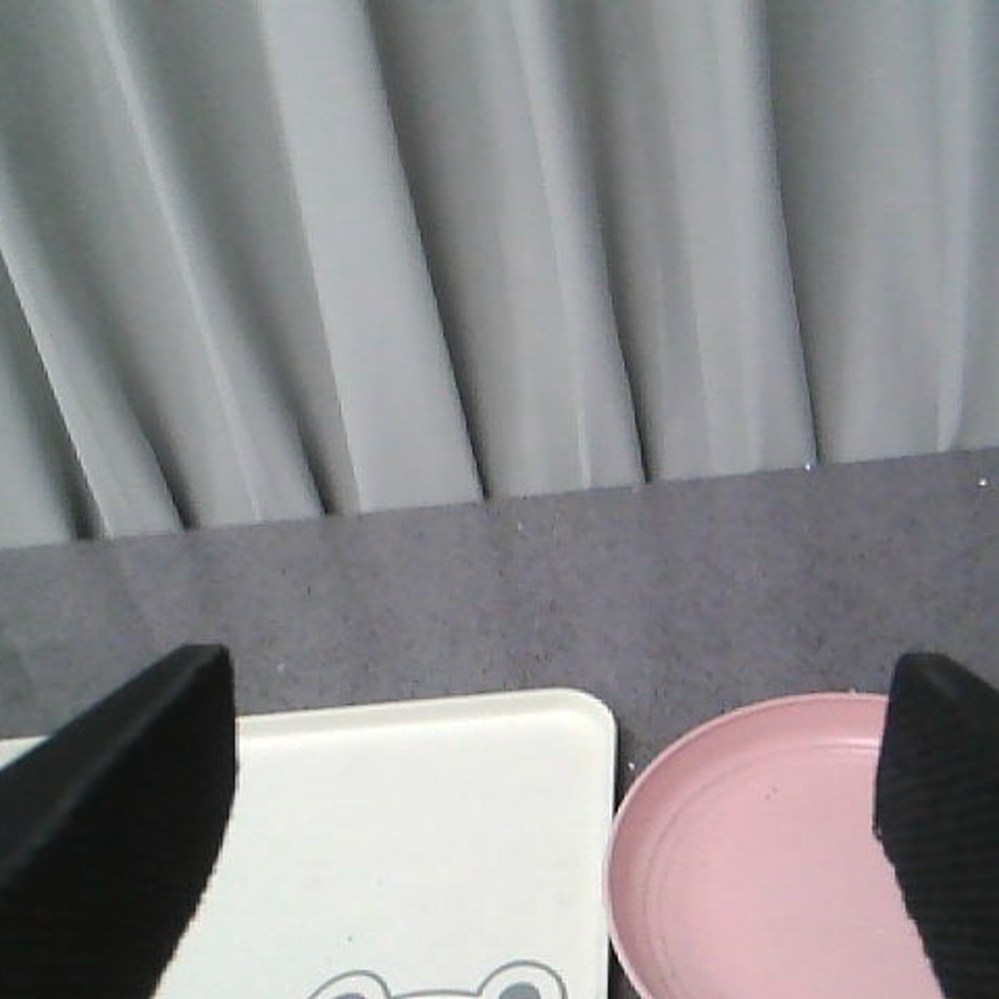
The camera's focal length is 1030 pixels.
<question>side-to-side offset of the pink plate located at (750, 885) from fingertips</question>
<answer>Right: 7.8 centimeters</answer>
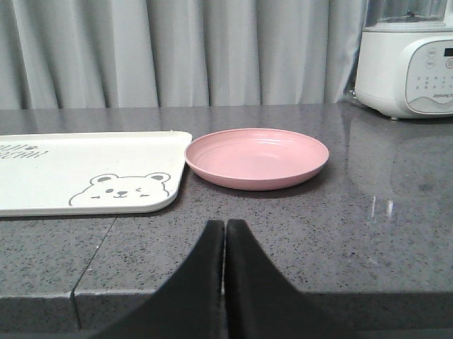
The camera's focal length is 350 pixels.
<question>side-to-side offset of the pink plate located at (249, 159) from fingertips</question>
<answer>Right: 3.8 centimeters</answer>
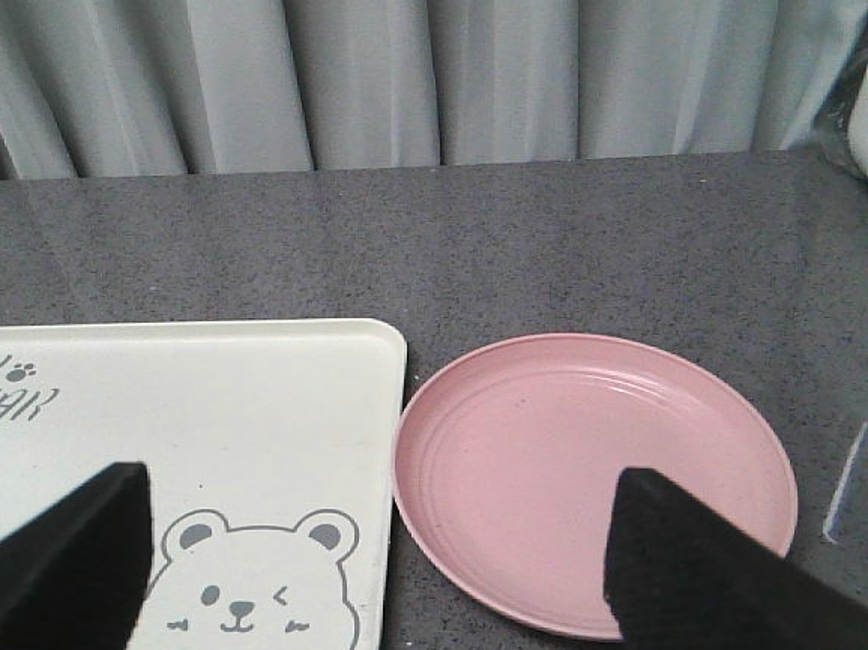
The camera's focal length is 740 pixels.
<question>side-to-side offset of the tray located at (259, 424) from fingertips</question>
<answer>Left: 7.4 centimeters</answer>
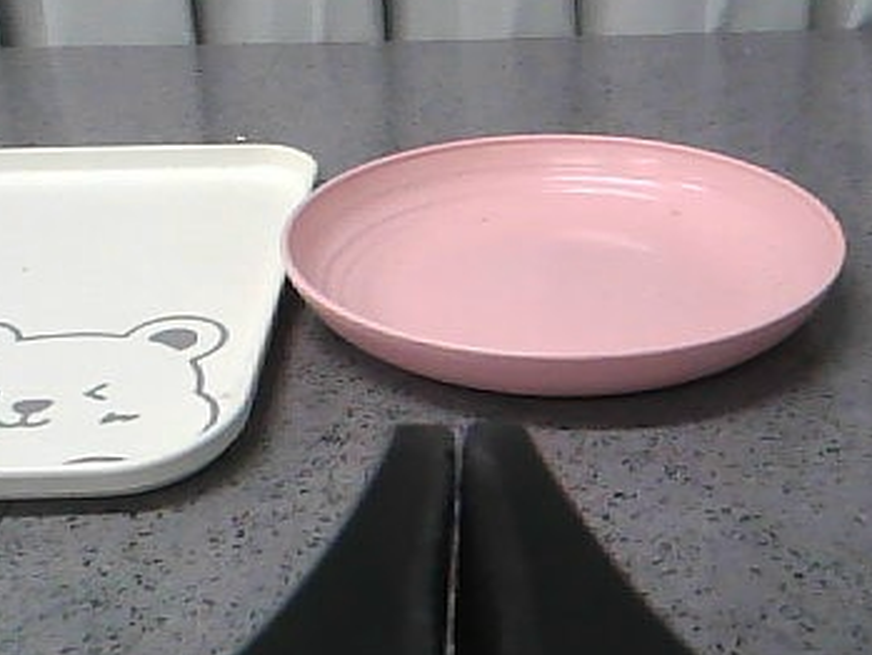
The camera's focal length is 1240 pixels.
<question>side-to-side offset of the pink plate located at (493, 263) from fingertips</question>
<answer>Right: 1.6 centimeters</answer>
